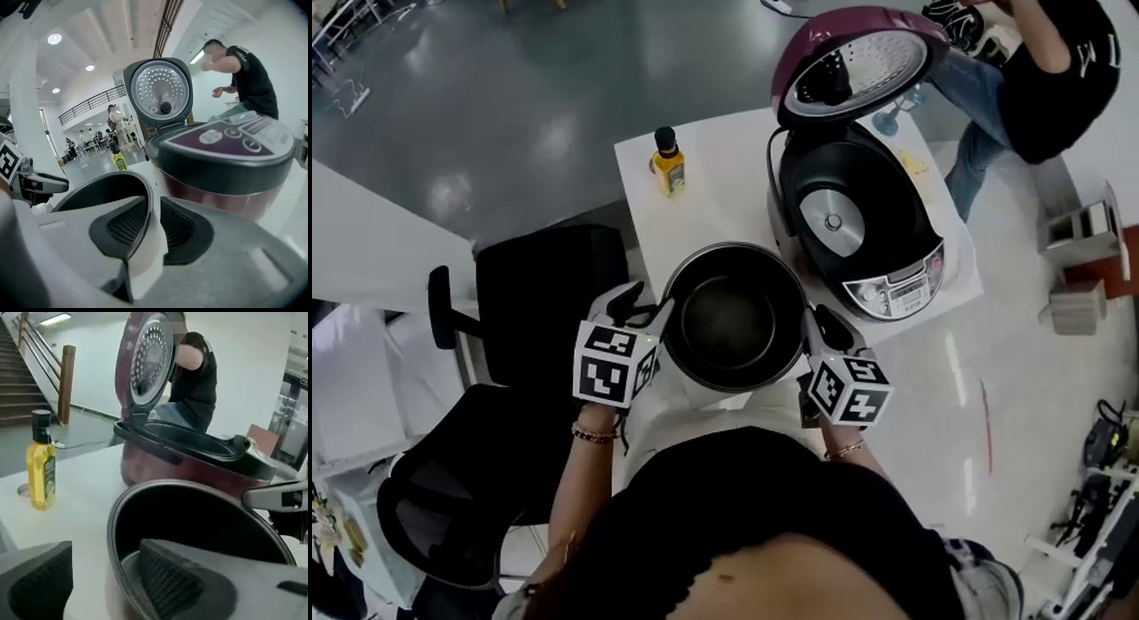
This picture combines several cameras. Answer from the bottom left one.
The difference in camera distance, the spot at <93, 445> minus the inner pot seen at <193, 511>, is 1.72 metres.
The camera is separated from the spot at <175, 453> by 0.31 metres.
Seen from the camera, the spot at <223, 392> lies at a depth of 2.55 metres.
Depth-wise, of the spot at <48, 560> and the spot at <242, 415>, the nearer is the spot at <48, 560>.
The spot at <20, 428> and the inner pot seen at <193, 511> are 2.51 metres apart.
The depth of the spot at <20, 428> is 1.77 metres.
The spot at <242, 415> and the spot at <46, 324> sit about 5.11 metres from each other.
